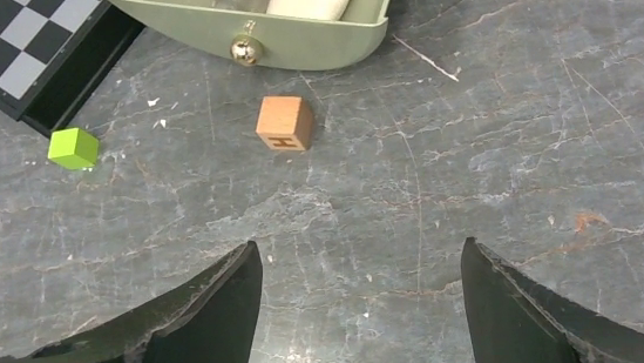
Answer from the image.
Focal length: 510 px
Operator: How far should you strafe to line up with the chessboard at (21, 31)?
Robot: Left by 11.8 in.
Operator: How far away does the lime-green brick at (73, 150) sit from the point where this was shot?
Robot: 15.7 in.
Operator: The tan cube sits on which side of the fingers, left or right?
Robot: Left.
